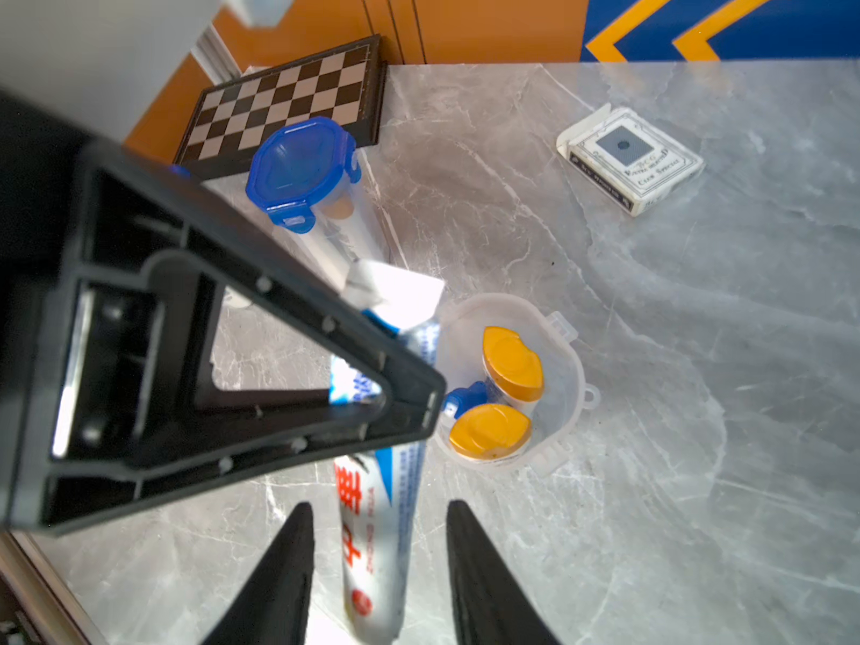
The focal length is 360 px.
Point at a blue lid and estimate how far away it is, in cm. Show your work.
Location: (300, 162)
Edges: (264, 210), (342, 128)
Size in the image = √((342 - 264)² + (210 - 128)²) = 113 px
Actual size ≈ 8.3 cm
Distance = focal length · actual size / size in the image = 360 · 8.3 / 113 = 26.4 cm
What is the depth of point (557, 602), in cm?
24.1
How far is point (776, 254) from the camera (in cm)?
28.1
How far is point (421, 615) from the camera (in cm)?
26.2
